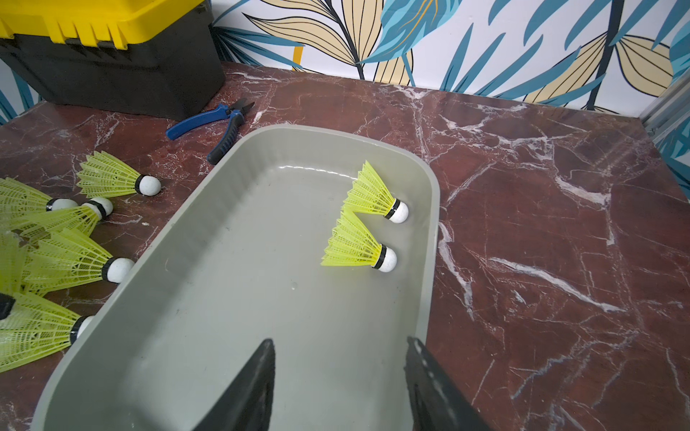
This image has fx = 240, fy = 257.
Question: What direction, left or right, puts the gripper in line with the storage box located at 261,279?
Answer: left

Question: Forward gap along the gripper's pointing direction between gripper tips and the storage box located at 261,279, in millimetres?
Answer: about 152 millimetres

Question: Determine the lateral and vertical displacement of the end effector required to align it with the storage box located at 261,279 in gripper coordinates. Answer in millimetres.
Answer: left by 90 millimetres, then down by 99 millimetres

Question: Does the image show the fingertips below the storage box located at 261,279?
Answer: yes

